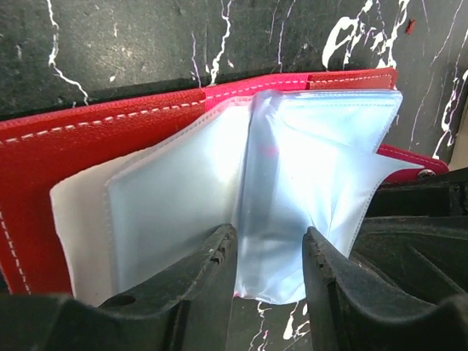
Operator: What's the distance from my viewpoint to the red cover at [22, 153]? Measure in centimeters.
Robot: 8
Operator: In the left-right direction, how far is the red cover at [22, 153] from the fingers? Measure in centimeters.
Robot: left by 5
